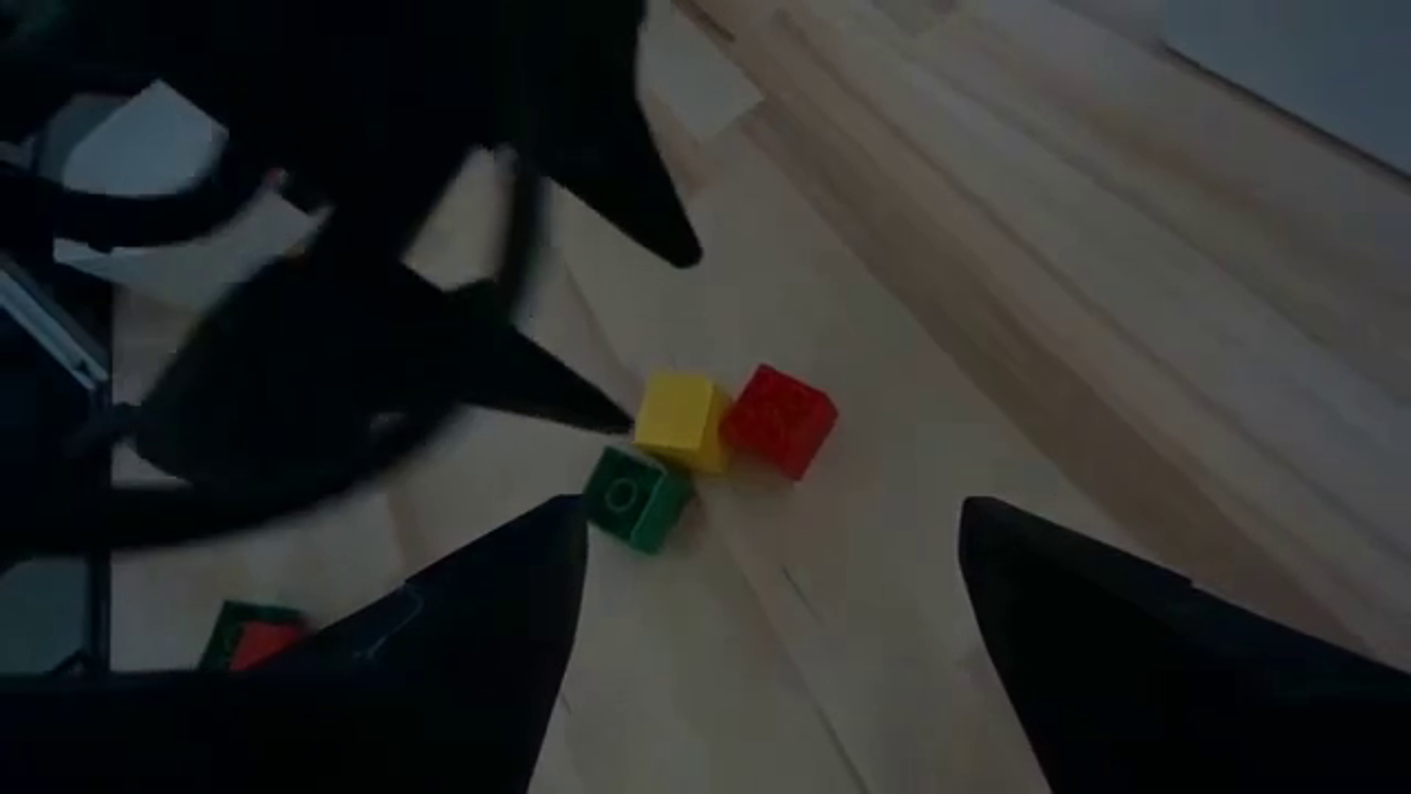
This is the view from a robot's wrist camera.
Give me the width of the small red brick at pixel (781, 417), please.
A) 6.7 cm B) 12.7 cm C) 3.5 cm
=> C)
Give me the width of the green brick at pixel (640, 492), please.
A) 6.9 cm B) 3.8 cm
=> B)
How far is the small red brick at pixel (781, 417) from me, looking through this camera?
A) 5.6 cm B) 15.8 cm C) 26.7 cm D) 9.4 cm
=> C)
